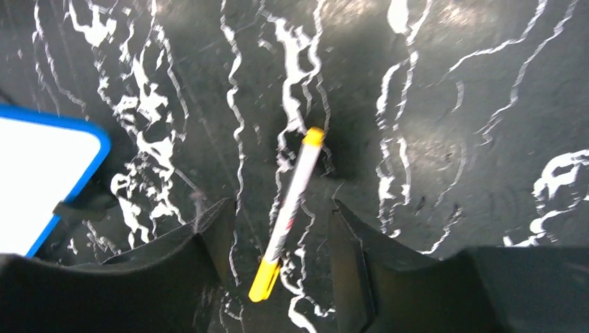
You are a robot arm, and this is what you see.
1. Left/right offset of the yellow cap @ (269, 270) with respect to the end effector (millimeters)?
left 10
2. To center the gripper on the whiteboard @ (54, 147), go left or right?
left
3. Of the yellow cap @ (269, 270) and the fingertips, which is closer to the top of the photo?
the fingertips
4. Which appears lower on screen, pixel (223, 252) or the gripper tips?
pixel (223, 252)
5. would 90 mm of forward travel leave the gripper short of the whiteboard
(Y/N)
N
